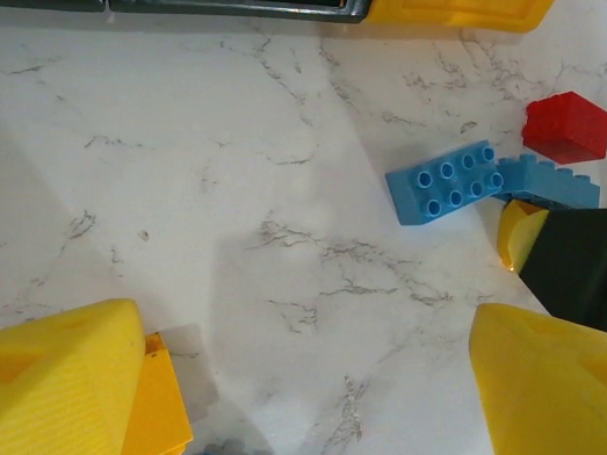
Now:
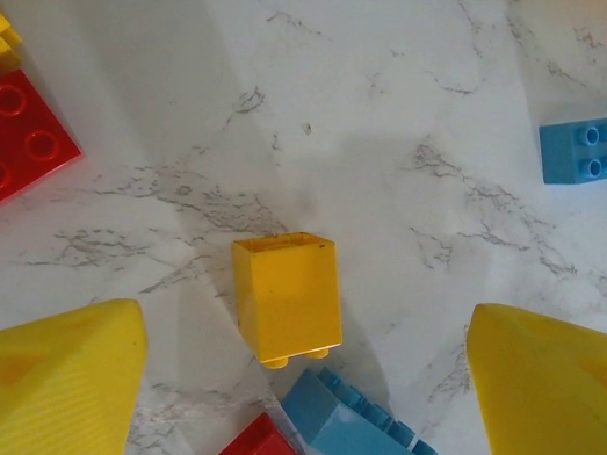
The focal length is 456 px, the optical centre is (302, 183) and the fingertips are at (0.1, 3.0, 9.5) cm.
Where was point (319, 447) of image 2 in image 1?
out of view
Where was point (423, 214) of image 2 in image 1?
[279, 284]
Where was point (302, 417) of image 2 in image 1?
out of view
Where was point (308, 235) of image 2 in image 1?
[160, 336]
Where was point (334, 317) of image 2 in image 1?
[181, 416]
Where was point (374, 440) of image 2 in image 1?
out of view
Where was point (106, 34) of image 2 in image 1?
out of view
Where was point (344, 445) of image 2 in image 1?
out of view
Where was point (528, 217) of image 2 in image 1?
[391, 260]
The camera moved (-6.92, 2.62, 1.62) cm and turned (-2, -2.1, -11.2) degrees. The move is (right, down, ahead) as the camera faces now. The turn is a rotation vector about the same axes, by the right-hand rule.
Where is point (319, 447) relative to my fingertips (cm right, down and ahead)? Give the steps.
Match in image 1: out of view, so can't triangulate
Estimated depth ≈ 16.3 cm
Right of the camera = (x − centre x) × depth / focal length = (319 − 302) × 16.3 / 456 = 0.6 cm
Down from the camera = (y − centre y) × depth / focal length = (447 − 183) × 16.3 / 456 = 9.4 cm
From the fingertips = (right, down, depth) − fingertips = (0.6, 9.4, 16.3) − (0.1, 3.0, 9.5) = (0.5, 6.4, 6.8) cm
Between the fingers? no
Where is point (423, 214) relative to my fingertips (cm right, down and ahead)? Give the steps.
Match in image 1: (279, 284)
Lens distortion: small
Corrected for the turn = (279, 284) rotated by (2, 2.1, 11.2) degrees = (278, 263)
Shift in x = 278 − 423 = -145 px
Pixels from centre = 278 − 302 = -24 px
Depth = (focal length × move right − pixels from centre × move ahead) / shift = (456 × (-6.92) − (-24) × 1.62) / (-145) = (-3155.52 − (-38.88)) / (-145) = -3116.64 / (-145) = 21.5 cm
Right of the camera = (x − centre x) × depth / focal length = (423 − 302) × 21.5 / 456 = 5.7 cm
Down from the camera = (y − centre y) × depth / focal length = (214 − 183) × 21.5 / 456 = 1.5 cm
From the fingertips = (right, down, depth) − fingertips = (5.7, 1.5, 21.5) − (0.1, 3.0, 9.5) = (5.6, -1.5, 12.0) cm
Between the fingers? no
